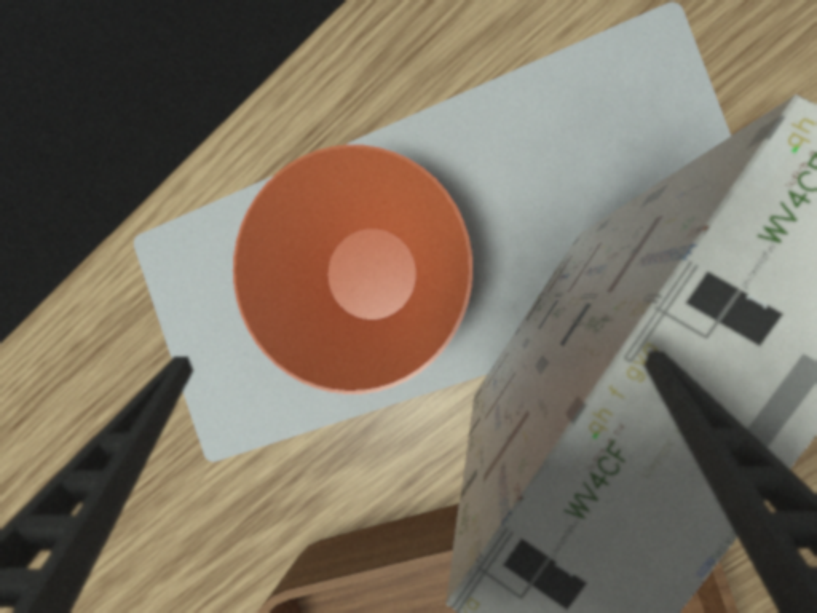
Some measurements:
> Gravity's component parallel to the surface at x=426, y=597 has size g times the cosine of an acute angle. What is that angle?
90 deg
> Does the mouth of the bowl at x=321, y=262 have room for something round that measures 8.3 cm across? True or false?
true
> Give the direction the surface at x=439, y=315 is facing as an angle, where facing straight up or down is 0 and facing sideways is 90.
55 deg
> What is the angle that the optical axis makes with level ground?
80 deg
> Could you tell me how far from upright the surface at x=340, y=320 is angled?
36 deg
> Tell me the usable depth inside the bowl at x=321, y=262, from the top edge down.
6.8 cm
